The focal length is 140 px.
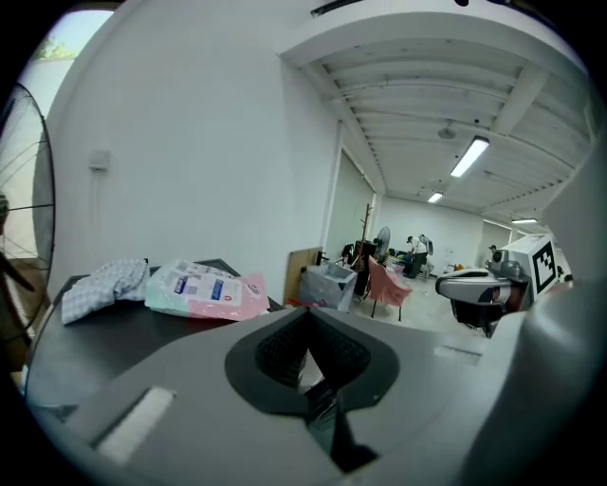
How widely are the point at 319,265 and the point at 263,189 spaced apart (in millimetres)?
1095

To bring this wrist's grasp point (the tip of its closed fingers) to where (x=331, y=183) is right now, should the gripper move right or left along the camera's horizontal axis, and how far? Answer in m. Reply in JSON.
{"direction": "right", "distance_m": 0.310}

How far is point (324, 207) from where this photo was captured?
1.712m

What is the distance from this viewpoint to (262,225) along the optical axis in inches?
40.08

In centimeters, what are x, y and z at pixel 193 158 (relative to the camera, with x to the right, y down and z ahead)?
(-56.1, -41.2, 55.1)

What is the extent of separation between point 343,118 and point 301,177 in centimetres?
114.7

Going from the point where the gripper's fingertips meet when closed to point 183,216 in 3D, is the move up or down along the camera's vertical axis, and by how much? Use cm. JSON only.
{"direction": "up", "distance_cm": 17.1}

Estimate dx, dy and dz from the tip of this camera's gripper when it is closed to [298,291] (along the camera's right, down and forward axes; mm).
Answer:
(-92, 539, 1459)

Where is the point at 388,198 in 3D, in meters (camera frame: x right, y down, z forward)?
(3.138, -1.562, 4.882)

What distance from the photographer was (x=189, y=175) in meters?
0.561

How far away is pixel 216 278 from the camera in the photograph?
1.012 ft

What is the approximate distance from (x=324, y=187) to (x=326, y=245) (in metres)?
1.085

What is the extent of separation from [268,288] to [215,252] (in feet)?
1.993

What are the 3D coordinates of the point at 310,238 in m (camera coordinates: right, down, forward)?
(0.056, -0.014, 1.606)

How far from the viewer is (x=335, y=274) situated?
69.18 inches

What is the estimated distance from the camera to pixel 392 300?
1897 mm

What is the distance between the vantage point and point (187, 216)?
0.608 meters

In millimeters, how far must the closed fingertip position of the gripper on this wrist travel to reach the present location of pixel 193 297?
272

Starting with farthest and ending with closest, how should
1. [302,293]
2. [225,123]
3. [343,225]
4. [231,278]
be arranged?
[343,225] > [302,293] > [225,123] > [231,278]

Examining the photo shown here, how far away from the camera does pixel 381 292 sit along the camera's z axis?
6.284 feet

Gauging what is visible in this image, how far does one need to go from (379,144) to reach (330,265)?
7.649ft

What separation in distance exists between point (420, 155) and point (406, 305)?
288.0cm

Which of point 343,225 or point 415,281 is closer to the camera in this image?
point 343,225

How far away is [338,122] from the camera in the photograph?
1.517m

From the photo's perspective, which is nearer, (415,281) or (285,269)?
(285,269)

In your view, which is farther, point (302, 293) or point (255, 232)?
point (302, 293)

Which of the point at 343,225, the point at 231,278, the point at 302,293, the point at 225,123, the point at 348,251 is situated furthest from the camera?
the point at 348,251
